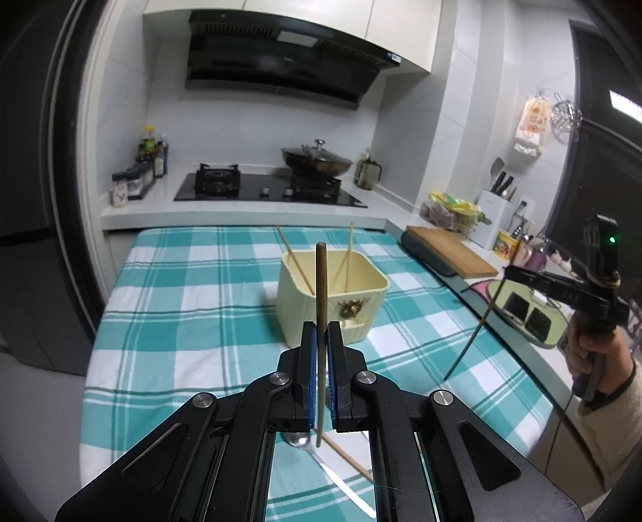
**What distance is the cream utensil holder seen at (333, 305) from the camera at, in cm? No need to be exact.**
35 cm

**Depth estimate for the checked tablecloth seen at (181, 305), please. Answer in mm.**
417 mm

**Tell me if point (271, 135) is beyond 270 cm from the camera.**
No

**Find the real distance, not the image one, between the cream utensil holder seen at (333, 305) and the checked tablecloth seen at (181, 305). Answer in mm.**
292 mm

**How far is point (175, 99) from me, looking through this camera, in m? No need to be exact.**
0.83 m

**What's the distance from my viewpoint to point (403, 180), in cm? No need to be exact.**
112 cm

